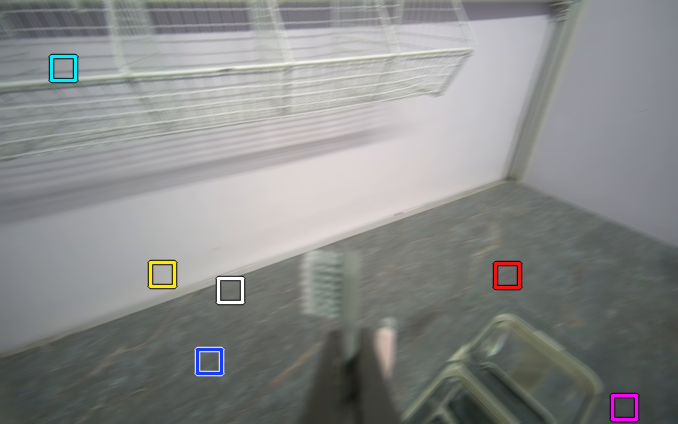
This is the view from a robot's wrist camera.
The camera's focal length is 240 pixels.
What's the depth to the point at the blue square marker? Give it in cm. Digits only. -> 30.6
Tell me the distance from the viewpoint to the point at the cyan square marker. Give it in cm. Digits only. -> 26.2
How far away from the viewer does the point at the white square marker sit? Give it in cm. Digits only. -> 39.7
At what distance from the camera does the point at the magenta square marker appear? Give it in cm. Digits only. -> 24.8
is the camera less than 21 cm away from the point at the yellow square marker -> No
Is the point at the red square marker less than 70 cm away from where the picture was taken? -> Yes
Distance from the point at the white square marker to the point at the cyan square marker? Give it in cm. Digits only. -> 32.6
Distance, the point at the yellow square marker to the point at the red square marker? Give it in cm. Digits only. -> 57.8
